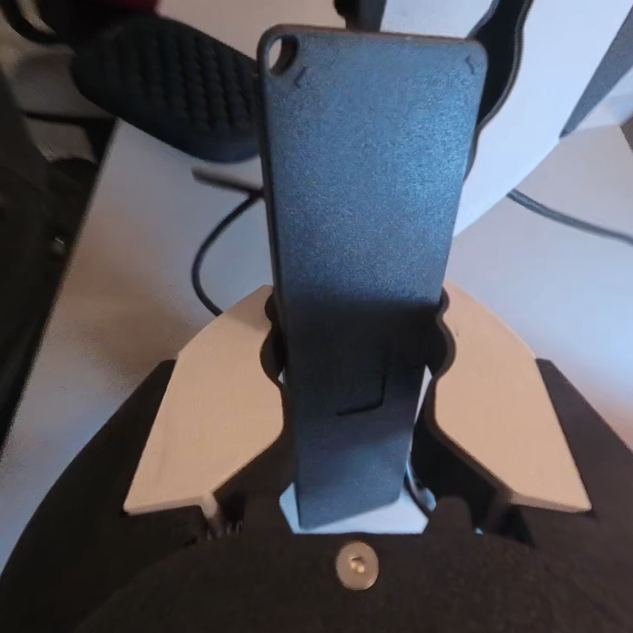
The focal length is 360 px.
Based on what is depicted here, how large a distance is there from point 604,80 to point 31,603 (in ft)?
0.54

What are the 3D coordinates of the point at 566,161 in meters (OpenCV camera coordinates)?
(0.287, -0.178, 0.378)

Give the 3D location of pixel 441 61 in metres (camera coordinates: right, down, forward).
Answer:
(0.025, -0.050, 0.067)

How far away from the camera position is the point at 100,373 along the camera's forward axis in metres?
0.24

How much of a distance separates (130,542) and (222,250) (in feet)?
0.80

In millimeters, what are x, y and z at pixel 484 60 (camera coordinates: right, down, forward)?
(34, -51, 67)

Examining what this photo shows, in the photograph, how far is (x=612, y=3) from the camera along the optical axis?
83 millimetres

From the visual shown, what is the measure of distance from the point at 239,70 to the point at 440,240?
1.132ft

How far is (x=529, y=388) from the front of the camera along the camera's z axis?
0.08m

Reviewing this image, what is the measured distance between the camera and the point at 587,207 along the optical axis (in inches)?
13.83

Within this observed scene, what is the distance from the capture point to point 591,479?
5.9cm

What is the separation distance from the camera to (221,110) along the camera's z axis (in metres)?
0.32

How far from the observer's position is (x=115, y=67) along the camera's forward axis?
0.33 meters

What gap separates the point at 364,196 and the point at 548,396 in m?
0.06

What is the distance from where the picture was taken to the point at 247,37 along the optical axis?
396 millimetres

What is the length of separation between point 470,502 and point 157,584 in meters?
0.05

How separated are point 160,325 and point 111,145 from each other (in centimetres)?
16.8

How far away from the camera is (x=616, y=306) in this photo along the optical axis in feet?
0.99
